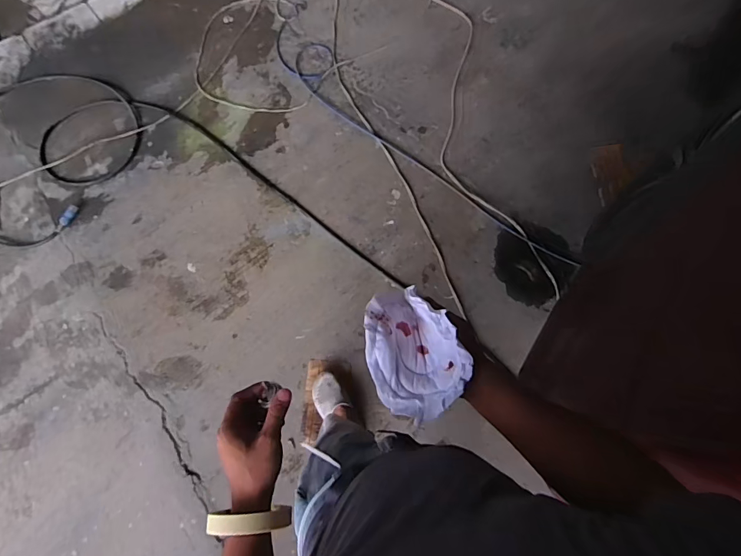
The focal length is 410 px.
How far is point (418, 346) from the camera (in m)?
0.506
